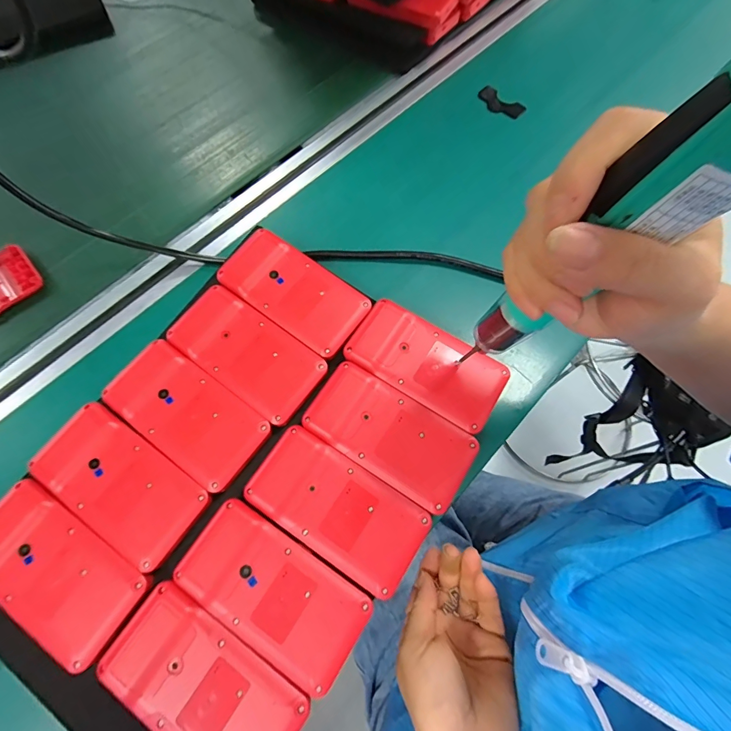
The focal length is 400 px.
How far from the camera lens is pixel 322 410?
296mm

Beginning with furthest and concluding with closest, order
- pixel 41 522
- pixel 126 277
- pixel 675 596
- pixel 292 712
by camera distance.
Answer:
pixel 126 277 > pixel 41 522 > pixel 292 712 > pixel 675 596

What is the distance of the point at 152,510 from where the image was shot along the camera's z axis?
0.273m

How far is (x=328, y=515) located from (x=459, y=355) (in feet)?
0.495

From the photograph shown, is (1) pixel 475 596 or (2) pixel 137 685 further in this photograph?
(1) pixel 475 596

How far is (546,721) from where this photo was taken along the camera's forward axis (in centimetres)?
18.7

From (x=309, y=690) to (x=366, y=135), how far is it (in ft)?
1.647

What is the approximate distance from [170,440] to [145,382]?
1.95 inches

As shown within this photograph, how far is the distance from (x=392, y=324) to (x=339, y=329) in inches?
1.66

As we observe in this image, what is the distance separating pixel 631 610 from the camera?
20.6cm

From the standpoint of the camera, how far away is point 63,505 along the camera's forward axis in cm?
27.4

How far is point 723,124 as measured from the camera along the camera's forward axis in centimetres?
10.7

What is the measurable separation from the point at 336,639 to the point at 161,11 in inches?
29.19

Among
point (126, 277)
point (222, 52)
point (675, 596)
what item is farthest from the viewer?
point (222, 52)

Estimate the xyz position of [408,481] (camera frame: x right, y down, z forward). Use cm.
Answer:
(3.0, 8.1, 28.1)

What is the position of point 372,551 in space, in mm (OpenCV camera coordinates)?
(4, 123, 263)

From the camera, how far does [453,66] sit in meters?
0.525

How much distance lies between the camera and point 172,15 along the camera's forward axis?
0.524 metres

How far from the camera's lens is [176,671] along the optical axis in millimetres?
239

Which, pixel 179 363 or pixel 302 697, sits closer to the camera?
pixel 302 697

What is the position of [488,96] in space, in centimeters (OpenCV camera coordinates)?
(14.1, -30.8, 45.9)

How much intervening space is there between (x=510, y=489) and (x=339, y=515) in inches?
11.20

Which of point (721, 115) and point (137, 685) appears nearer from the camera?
point (721, 115)
